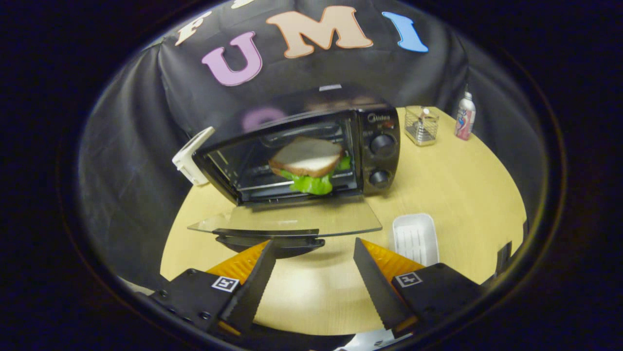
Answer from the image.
What depth would a depth sensor at the camera report for pixel x=252, y=138? (Unit: mm)
Answer: 208 mm
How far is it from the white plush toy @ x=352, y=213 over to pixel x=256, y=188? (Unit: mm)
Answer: not in this picture
Where in the image do you see a white tray, and how far from the camera (in mm)?
Answer: x=415, y=238, 207 mm
camera to pixel x=264, y=250 distance pls
(Unit: mm)
Answer: 116 mm
